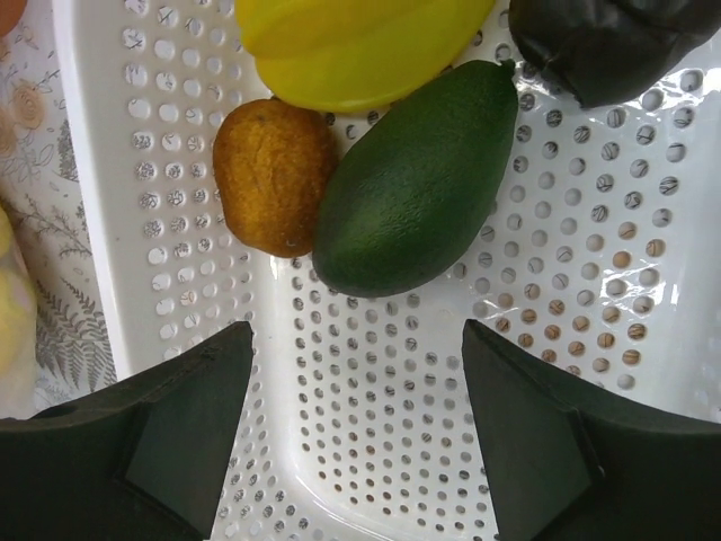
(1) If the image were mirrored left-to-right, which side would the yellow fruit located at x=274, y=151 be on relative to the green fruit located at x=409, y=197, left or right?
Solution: Right.
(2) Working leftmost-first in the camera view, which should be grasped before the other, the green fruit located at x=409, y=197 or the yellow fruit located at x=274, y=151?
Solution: The yellow fruit.
